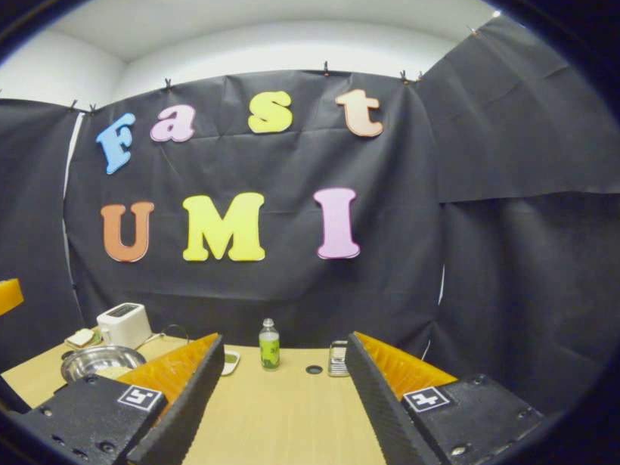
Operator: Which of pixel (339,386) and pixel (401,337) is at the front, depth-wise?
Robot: pixel (339,386)
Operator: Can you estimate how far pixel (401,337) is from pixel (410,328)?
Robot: around 6.2 cm
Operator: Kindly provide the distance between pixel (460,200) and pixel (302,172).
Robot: around 62.8 cm
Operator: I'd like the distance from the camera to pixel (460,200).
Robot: around 78.3 cm
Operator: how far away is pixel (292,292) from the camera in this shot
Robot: around 91.7 cm
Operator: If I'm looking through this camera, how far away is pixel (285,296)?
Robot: around 91.5 cm
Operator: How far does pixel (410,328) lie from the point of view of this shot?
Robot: around 89.4 cm
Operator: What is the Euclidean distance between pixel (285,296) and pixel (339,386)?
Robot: around 45.7 cm
